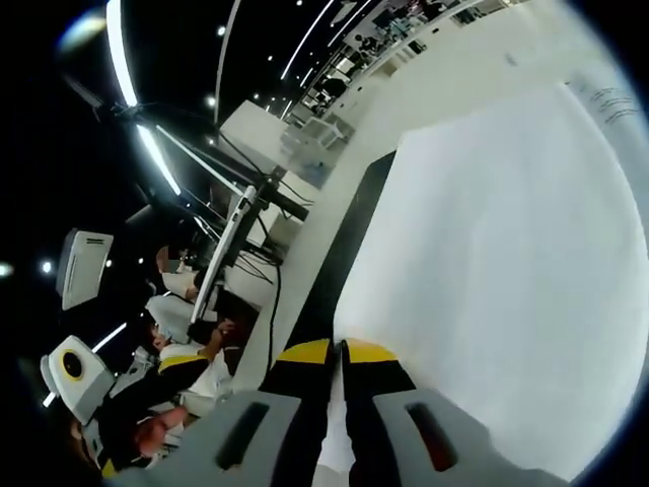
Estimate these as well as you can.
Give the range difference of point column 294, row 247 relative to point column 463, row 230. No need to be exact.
Along the depth axis, point column 294, row 247 lies beyond point column 463, row 230 by 300 mm.
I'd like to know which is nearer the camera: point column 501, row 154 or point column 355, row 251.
Between point column 501, row 154 and point column 355, row 251, the one that comes first in depth is point column 501, row 154.
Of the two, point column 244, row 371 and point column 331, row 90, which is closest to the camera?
Of point column 244, row 371 and point column 331, row 90, the shallower in depth is point column 244, row 371.
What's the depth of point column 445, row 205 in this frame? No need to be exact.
Along the camera's viewing axis, point column 445, row 205 is 135 mm out.
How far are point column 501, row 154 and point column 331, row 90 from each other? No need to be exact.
A straight line from point column 501, row 154 to point column 331, row 90 would be 4896 mm long.
